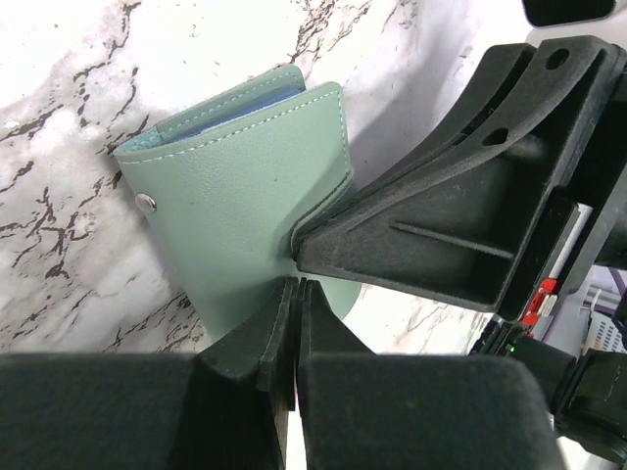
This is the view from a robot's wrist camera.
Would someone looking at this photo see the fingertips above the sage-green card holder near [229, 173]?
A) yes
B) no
B
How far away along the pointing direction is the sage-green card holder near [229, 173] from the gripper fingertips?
0.7 cm.
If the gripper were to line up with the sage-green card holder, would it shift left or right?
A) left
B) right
A
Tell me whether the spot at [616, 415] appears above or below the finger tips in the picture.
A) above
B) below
B
